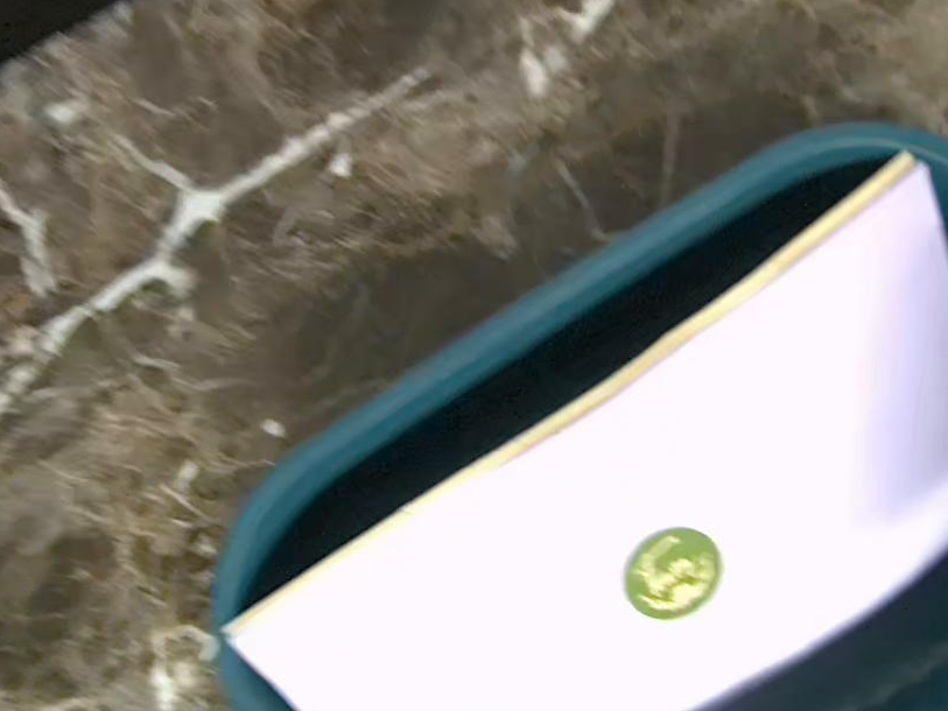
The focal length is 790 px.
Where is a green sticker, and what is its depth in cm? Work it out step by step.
Location: (675, 564)
Edges: (626, 595), (717, 550)
Span in the image = √((717 - 626)² + (595 - 550)²) = 102 px
True span ≈ 2.9 cm
Depth = focal length · true span / span in the image = 790 · 2.9 / 102 = 22.5 cm
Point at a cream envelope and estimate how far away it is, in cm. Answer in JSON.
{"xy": [730, 501], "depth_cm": 22.3}
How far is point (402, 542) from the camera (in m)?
0.210
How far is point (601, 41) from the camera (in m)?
0.284
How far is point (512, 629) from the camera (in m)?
0.229
